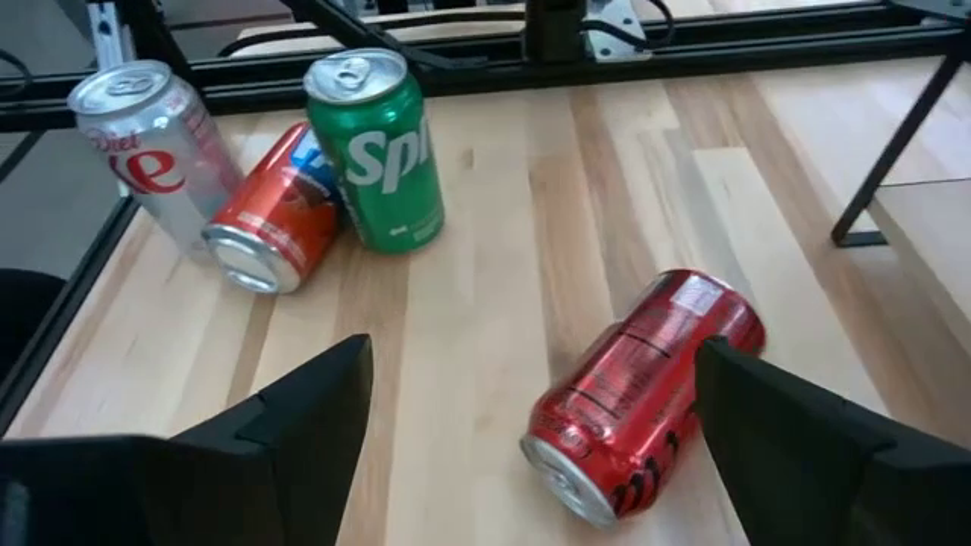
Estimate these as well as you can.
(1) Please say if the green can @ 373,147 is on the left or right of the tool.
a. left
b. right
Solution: a
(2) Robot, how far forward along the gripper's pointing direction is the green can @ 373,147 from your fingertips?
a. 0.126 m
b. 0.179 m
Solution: b
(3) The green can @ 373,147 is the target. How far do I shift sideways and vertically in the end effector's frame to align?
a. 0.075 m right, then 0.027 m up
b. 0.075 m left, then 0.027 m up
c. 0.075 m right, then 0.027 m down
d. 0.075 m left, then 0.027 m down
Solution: b
